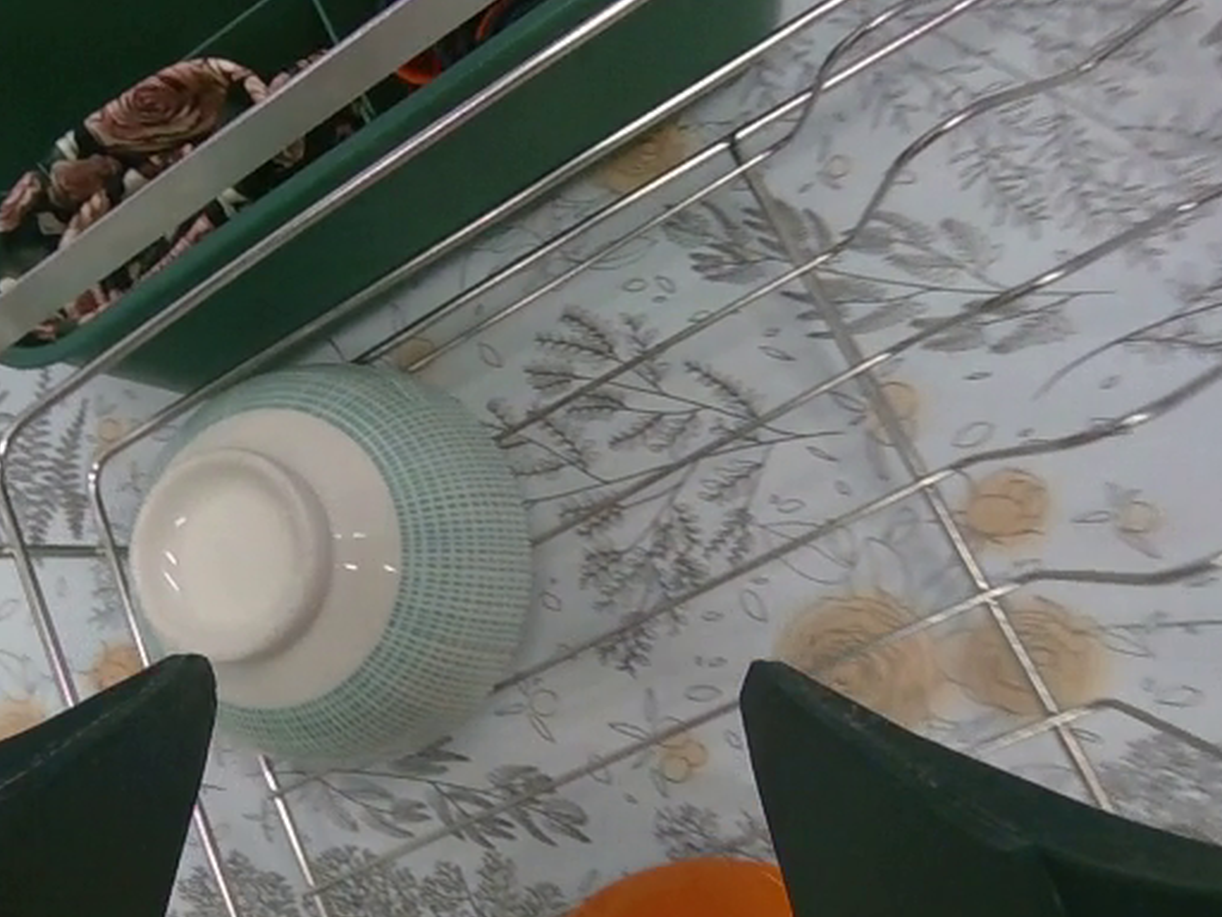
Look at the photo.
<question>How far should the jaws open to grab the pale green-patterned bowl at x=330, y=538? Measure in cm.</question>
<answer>It measures about 9.4 centimeters.</answer>
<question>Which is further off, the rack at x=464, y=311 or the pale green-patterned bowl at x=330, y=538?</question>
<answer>The rack is the farther one.</answer>
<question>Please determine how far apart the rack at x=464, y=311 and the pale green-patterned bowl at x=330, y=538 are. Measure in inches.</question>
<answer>Somewhere around 4.3 inches.</answer>
